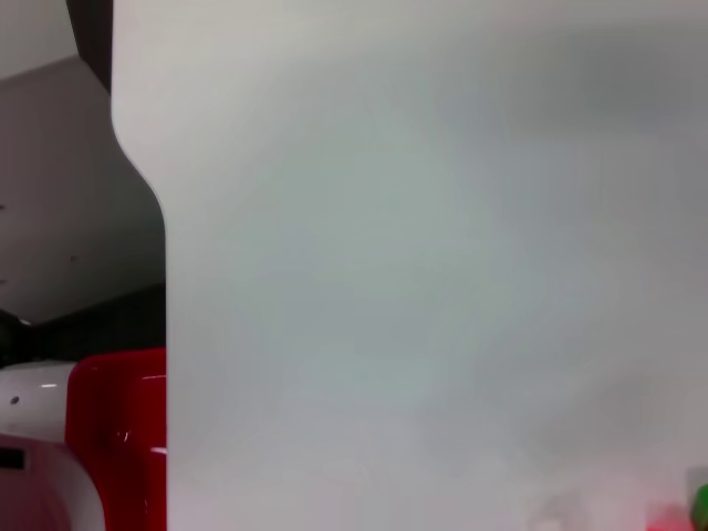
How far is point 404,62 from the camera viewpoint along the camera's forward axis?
0.303 meters

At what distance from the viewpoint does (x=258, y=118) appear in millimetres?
300

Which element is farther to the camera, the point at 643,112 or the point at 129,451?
the point at 129,451

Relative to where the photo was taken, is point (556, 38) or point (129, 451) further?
point (129, 451)

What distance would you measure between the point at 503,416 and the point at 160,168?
7.03 inches

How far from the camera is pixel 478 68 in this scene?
0.981 feet

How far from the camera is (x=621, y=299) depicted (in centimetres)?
26.0

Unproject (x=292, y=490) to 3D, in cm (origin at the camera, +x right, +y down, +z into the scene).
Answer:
(-2.5, 8.1, 24.7)

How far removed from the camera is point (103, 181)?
0.715m

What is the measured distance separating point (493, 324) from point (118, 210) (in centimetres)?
61.5

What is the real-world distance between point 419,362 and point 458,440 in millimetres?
32

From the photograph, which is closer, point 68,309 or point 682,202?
point 682,202

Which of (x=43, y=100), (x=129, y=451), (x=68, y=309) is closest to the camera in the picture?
(x=43, y=100)

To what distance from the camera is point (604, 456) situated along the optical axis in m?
0.242

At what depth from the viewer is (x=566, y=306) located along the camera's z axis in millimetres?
261

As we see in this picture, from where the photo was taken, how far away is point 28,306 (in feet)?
3.072

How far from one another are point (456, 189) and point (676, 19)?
0.126 m

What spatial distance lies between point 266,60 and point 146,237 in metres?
0.579

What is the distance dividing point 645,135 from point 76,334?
90.7cm

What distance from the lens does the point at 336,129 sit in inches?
11.63

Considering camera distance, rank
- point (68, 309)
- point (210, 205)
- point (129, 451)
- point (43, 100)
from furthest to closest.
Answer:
point (68, 309) > point (129, 451) > point (43, 100) > point (210, 205)

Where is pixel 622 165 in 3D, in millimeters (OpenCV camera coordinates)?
(108, -43, 278)

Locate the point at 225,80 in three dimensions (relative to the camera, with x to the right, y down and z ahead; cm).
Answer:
(-6.2, -8.7, 30.9)
